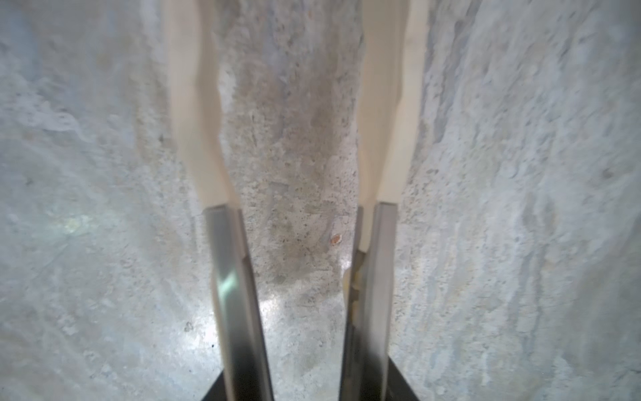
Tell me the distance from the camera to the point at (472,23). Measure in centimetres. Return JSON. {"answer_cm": 9.0}
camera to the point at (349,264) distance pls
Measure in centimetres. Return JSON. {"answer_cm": 11.3}
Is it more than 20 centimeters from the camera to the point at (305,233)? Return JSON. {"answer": false}
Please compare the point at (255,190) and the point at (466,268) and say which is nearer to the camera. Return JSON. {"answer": "point at (255,190)"}
